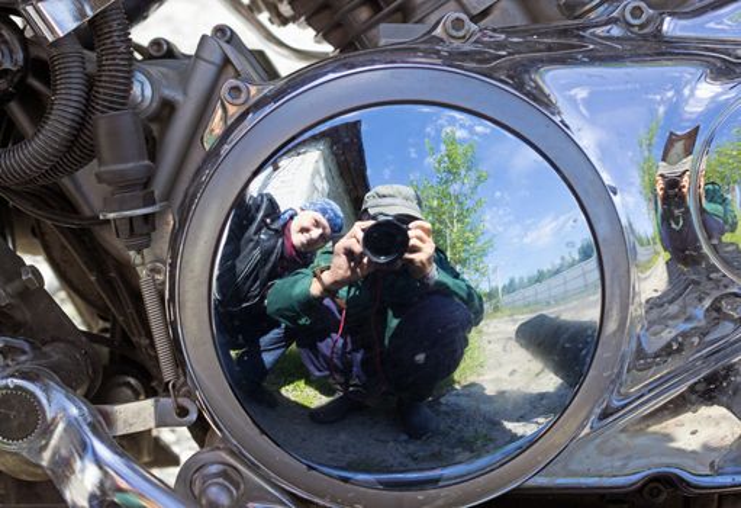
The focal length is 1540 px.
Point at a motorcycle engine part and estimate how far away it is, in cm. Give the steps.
Location: (125, 177)
Opposite edges: (115, 112), (138, 250)
Apparent size = √((138 - 115)² + (250 - 112)²) = 140 px
Actual size ≈ 7.0 cm
Depth = focal length × actual size / apparent size = 1540 × 7.0 / 140 = 77.0 cm
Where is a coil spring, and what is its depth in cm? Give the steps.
Location: (158, 328)
Opposite edges: (144, 270), (171, 383)
Apparent size = √((171 - 144)² + (383 - 270)²) = 116 px
Actual size ≈ 6.0 cm
Depth = focal length × actual size / apparent size = 1540 × 6.0 / 116 = 79.7 cm
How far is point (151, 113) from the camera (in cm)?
81.2
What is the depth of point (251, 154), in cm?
77.0
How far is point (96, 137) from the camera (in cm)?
76.0
